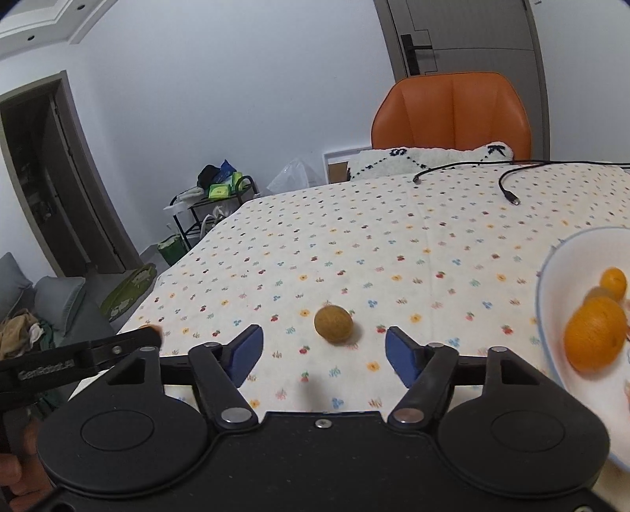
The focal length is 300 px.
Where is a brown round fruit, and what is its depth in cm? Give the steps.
Pixel: (333, 323)
Opposite edges: (318, 310), (350, 338)
Size in pixels = √((350 - 318)² + (338 - 310)²) = 43 px
Real size ≈ 2.9 cm
Depth = focal length · real size / size in pixels = 300 · 2.9 / 43 = 20.2 cm
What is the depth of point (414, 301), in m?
0.214
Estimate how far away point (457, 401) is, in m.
0.126
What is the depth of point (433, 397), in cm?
6.3
